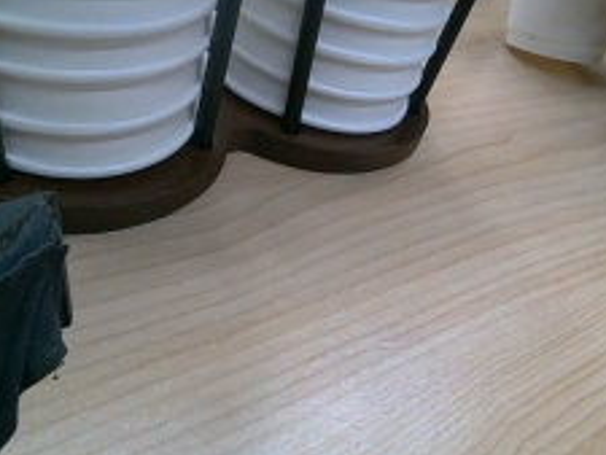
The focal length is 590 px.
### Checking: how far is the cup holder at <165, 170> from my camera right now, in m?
~0.184m.

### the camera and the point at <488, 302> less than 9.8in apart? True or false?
True.

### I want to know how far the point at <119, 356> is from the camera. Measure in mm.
~145mm.

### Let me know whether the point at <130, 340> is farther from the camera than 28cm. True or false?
False.

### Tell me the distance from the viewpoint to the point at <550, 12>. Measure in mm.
~334mm.

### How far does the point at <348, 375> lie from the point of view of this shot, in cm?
~15.7cm.

